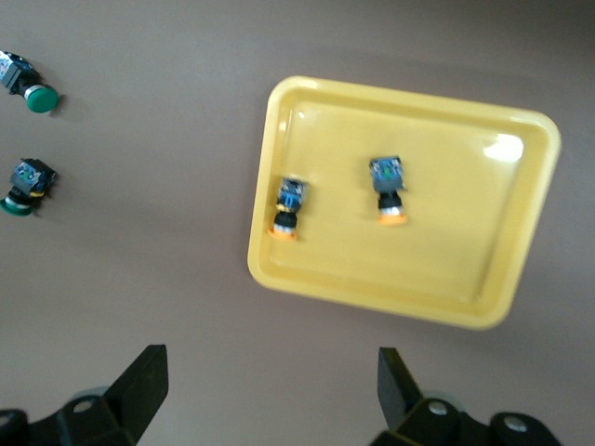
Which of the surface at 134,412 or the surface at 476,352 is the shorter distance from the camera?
Going with the surface at 134,412.

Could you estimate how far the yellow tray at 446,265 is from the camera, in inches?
It's roughly 18.5 inches from the lens.

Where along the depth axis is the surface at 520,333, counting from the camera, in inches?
That's 18.7 inches.

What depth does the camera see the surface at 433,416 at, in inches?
That's 3.9 inches.

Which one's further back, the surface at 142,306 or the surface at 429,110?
The surface at 142,306, it's more distant.

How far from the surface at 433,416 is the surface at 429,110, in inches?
Somewhere around 15.1 inches.

